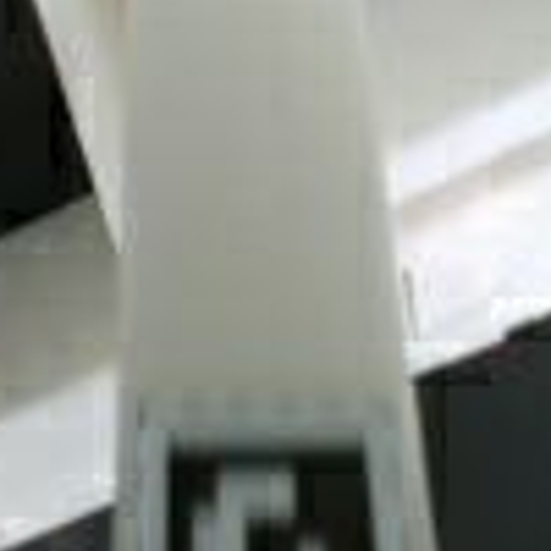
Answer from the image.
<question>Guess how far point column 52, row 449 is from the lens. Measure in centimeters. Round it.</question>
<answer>Depth: 16 cm.</answer>
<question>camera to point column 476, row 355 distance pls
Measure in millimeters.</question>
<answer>It's about 204 mm away.</answer>
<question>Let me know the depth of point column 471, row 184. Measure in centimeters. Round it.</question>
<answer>Close to 15 cm.</answer>
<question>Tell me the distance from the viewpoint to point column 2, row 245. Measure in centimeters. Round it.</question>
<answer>It's about 18 cm away.</answer>
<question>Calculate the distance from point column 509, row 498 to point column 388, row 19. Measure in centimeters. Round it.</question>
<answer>Approximately 10 cm.</answer>
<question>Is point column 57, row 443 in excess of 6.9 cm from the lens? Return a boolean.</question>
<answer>True</answer>
